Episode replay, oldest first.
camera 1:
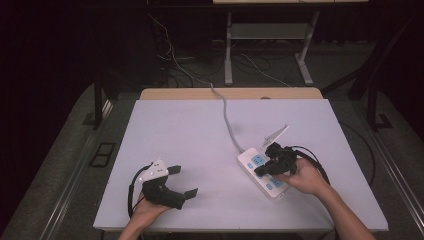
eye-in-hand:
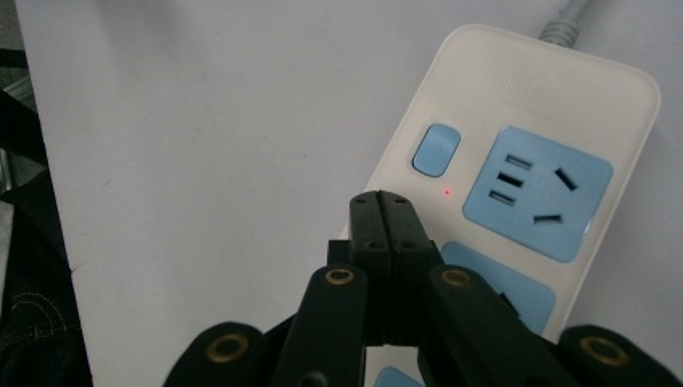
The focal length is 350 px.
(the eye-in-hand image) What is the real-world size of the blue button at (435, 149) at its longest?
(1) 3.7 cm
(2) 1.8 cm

2

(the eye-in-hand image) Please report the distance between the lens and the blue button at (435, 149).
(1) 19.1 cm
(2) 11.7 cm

2

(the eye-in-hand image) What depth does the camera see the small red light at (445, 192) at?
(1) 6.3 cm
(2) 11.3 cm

2

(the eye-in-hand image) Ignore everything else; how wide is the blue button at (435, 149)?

1.2 cm

